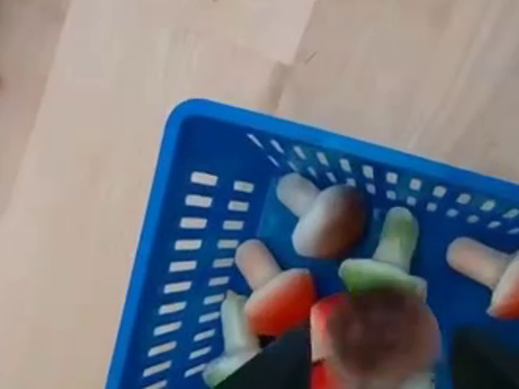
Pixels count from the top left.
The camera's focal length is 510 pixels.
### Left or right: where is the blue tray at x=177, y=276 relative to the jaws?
left

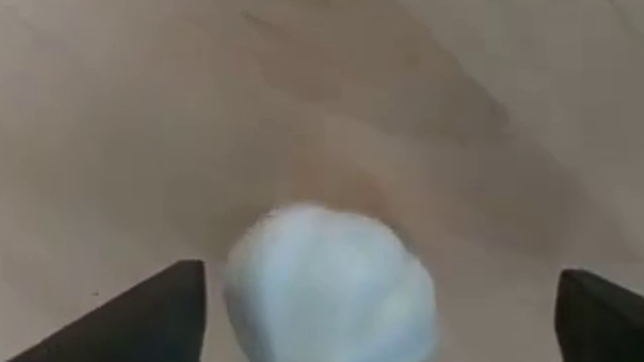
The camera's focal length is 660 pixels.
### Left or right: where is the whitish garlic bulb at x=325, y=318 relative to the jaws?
left

